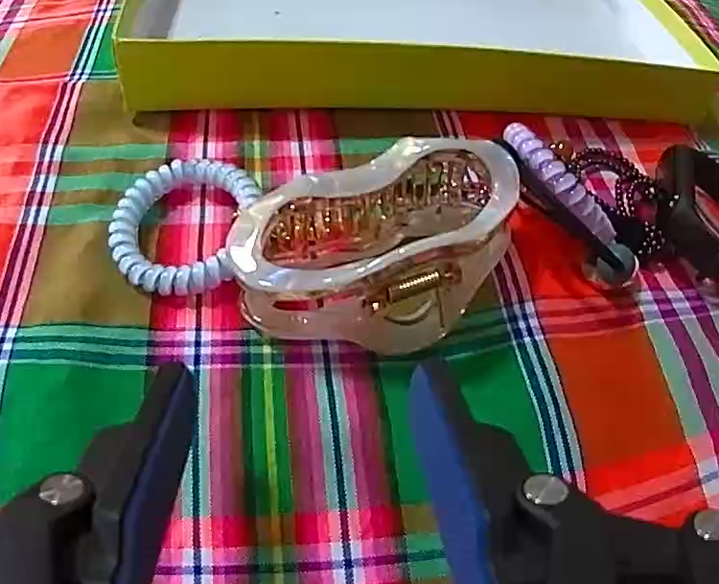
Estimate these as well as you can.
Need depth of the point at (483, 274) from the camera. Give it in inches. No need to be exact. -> 7 inches
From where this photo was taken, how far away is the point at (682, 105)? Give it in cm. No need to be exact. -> 25 centimetres
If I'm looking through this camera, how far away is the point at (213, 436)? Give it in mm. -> 151 millimetres
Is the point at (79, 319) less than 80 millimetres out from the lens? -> No
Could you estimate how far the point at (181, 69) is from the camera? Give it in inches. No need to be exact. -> 8 inches
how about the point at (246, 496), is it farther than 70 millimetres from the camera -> Yes
